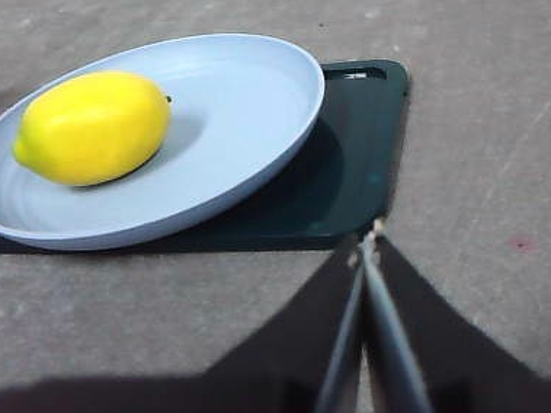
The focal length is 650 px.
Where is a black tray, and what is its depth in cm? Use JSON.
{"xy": [329, 195], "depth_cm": 33.0}
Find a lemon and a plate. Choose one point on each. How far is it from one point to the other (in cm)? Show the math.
Lemon: at (96, 125), depth ≈ 33.5 cm
Plate: at (244, 90), depth ≈ 41.7 cm
Offset across the image ≈ 6.4 cm
Depth offset = 41.7 − 33.5 = 8.2 cm
Straight-line distance = √(offset across the image² + depth offset²) = √(6.4² + 8.2²) = 10.4 cm
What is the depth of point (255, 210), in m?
0.331
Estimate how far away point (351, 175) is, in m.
0.341
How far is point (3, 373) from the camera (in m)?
0.278
